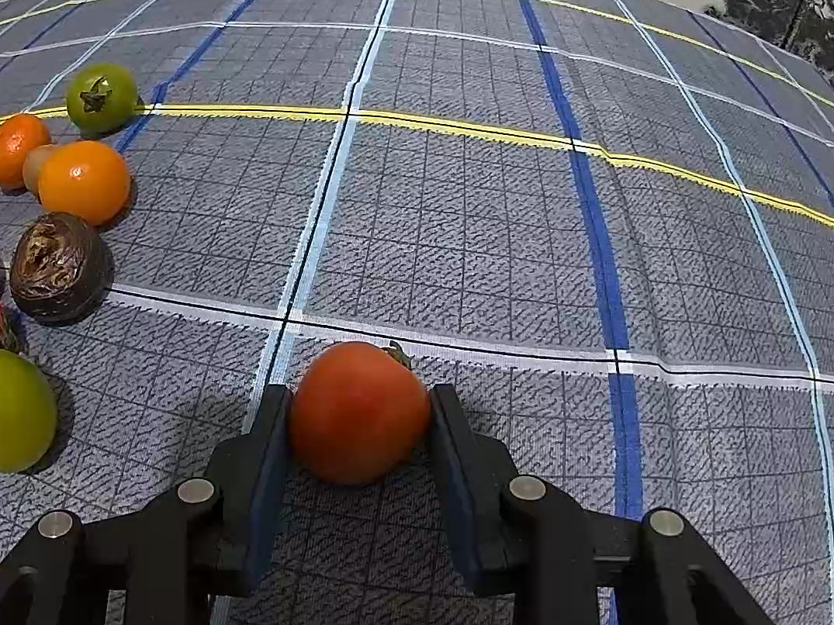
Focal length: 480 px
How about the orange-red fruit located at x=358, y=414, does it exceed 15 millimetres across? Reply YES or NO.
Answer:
YES
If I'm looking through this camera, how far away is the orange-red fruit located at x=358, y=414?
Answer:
99 millimetres
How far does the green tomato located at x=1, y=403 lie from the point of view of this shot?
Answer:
95 millimetres
